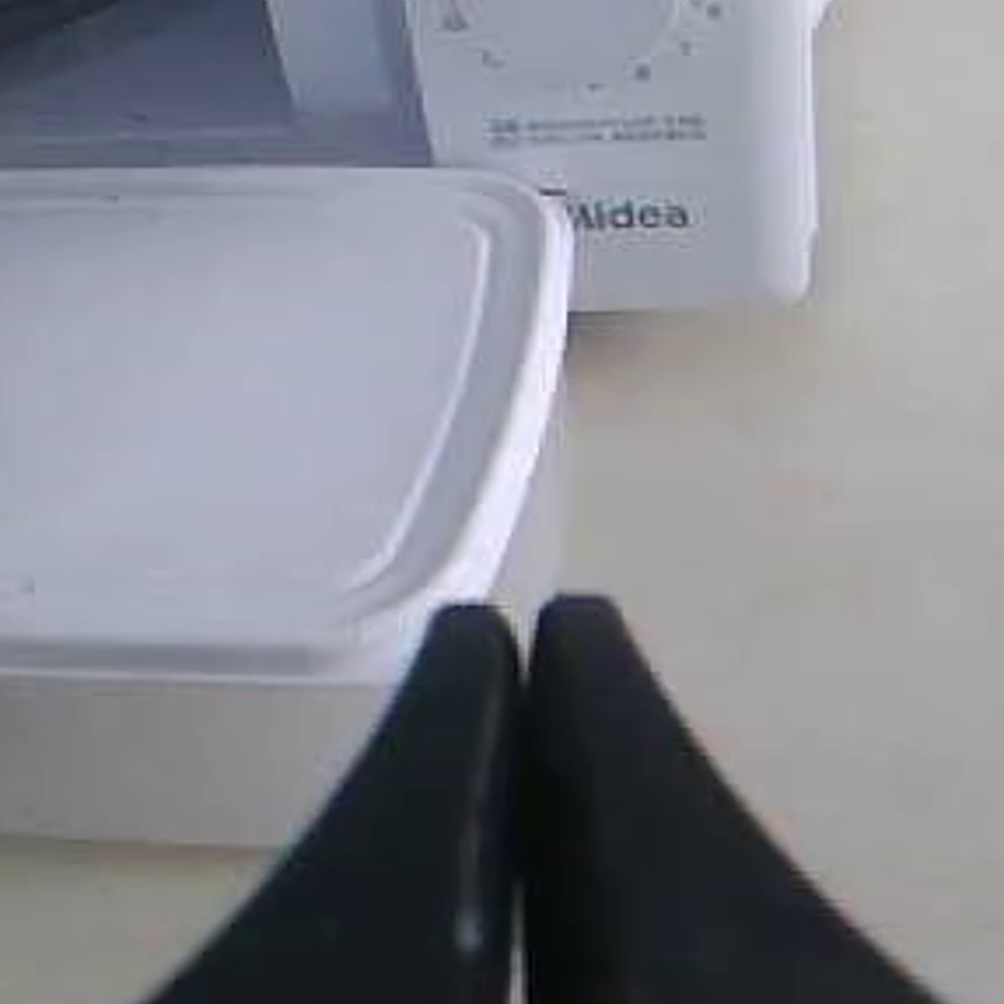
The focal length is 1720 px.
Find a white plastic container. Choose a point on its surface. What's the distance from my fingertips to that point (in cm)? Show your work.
Where the fingertips would meet: pixel (524, 720), depth ≈ 12.0 cm
White plastic container: pixel (22, 502), depth ≈ 30.2 cm
Ahead = object depth − fingertip depth = 30.2 − 12.0 = 18.2 cm
Right of the fingertips ≈ -8.9 cm
Down from the fingertips ≈ 1.0 cm
Total distance = √(ahead² + right² + down²) = √(18.2² + (-8.9)² + 1.0²) = 20.3 cm
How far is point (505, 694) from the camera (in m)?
0.101
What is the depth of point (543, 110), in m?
0.359
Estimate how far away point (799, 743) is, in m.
0.316
